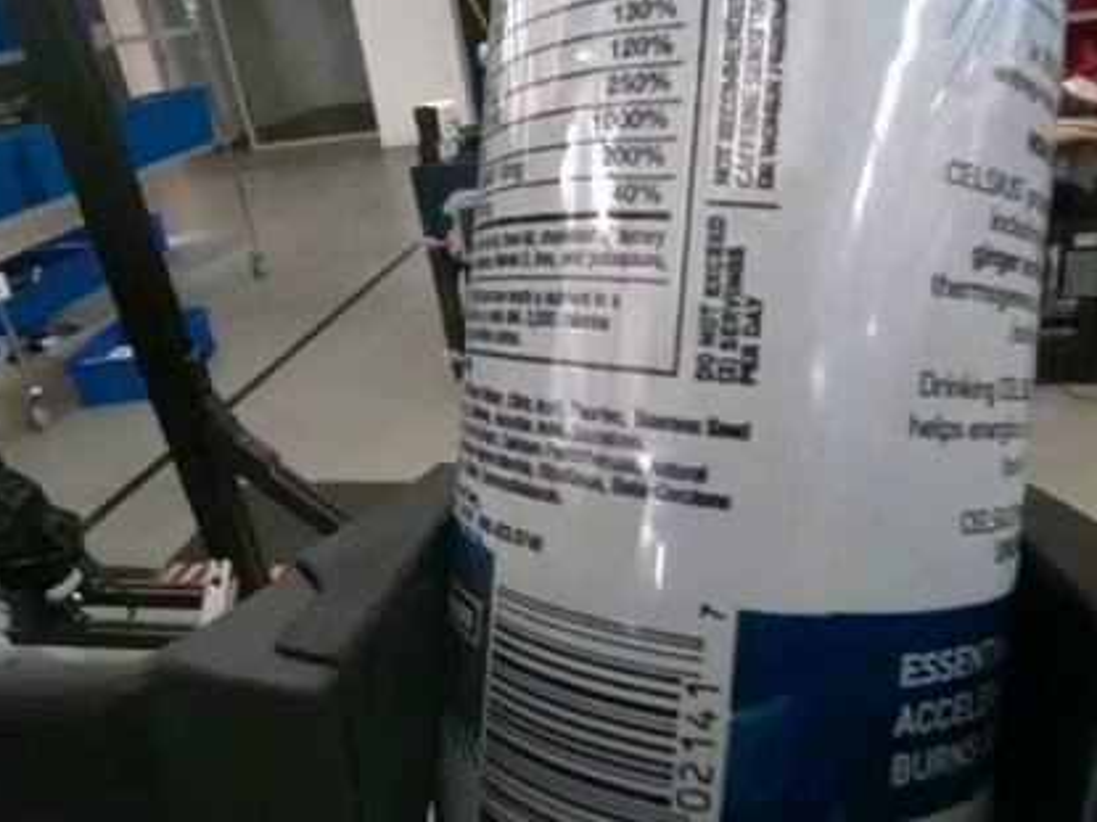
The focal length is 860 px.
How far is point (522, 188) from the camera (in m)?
0.076
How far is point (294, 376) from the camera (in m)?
3.475
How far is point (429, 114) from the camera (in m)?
2.798
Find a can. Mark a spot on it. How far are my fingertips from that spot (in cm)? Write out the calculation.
Where the fingertips would meet: at (655, 497), depth ~ 10.9 cm
Can: at (757, 255), depth ~ 6.5 cm
Ahead = object depth - fingertip depth = 6.5 - 10.9 = -4.4 cm
Right of the fingertips ~ 0.4 cm
Down from the fingertips ~ -2.6 cm
Straight-line distance = sqrt(ahead**2 + right**2 + down**2) = sqrt((-4.4)**2 + 0.4**2 + (-2.6)**2) = 5.1 cm
